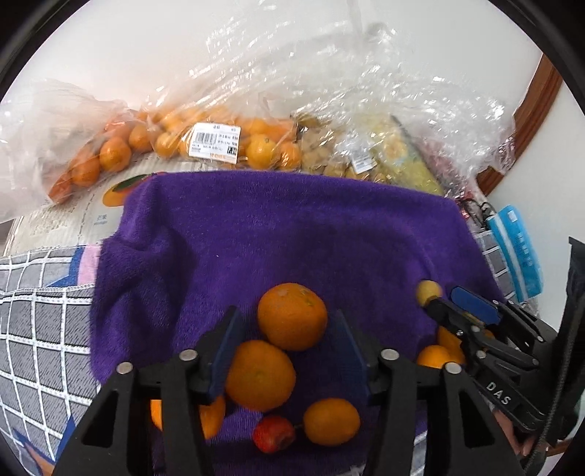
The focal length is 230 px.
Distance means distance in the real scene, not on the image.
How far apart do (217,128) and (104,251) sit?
160 millimetres

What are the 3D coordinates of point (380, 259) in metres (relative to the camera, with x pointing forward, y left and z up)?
(0.191, -0.083, -0.005)

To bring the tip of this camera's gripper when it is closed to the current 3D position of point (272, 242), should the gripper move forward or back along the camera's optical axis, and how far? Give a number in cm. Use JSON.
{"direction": "forward", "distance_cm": 4.6}

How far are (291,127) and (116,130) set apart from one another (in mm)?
207

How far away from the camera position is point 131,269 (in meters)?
0.10

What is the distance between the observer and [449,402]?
0.149 ft

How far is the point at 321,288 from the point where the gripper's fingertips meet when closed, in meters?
0.04

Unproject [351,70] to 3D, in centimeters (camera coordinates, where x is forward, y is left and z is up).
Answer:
(18.3, -7.1, 20.8)

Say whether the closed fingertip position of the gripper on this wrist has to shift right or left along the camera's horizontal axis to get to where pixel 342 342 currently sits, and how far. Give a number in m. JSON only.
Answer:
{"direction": "right", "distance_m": 0.025}

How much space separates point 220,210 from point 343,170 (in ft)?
0.43

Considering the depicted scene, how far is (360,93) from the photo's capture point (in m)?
0.20

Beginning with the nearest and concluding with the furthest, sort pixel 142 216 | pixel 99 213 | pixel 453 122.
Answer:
1. pixel 142 216
2. pixel 99 213
3. pixel 453 122

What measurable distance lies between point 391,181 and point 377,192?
56 millimetres

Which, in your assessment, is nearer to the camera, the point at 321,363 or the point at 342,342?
the point at 342,342

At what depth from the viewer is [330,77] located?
0.19 meters

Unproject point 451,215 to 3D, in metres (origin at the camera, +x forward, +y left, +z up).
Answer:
(0.215, -0.196, 0.047)

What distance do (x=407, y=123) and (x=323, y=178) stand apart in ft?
0.51

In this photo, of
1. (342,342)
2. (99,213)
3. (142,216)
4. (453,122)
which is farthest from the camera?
(453,122)

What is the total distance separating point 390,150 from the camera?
223mm

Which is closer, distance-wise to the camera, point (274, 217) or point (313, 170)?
point (274, 217)

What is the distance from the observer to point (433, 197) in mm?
213

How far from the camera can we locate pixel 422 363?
0.432 ft

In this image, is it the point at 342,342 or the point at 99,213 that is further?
the point at 99,213

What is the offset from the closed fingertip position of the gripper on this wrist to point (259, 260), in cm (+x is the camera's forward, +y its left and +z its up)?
(3.6, 2.1, 3.1)

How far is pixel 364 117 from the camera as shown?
21.1 centimetres

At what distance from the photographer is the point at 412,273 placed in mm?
191

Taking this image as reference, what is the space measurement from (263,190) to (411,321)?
0.16m
